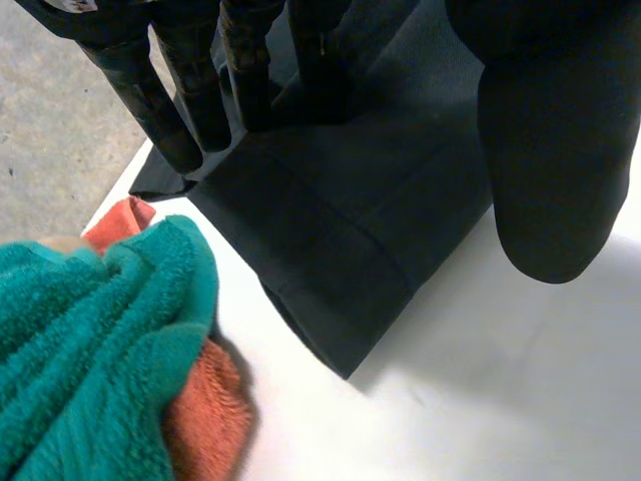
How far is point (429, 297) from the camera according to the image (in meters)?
0.14

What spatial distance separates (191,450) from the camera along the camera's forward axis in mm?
143

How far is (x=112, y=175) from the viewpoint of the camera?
20.72 inches

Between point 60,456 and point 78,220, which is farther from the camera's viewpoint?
point 78,220

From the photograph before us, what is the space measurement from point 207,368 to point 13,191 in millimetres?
465

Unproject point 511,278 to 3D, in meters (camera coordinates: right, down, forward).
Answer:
(0.061, 0.011, 0.125)

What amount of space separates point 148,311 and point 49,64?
0.43 metres

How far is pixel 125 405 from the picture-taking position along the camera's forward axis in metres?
0.14

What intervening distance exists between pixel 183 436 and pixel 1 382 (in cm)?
6.7

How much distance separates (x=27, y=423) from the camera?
132 millimetres

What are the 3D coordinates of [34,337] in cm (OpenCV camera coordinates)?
(-11.5, 3.8, 15.6)

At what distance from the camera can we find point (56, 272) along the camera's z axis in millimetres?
180

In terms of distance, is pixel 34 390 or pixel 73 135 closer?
pixel 34 390

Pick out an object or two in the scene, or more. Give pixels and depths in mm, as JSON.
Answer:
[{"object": "orange cloth", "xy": [206, 426], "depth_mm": 147}]

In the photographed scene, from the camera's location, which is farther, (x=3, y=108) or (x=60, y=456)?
(x=3, y=108)

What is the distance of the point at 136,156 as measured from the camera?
0.53 meters

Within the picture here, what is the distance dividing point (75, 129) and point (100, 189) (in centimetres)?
8.0

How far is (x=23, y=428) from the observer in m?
0.13
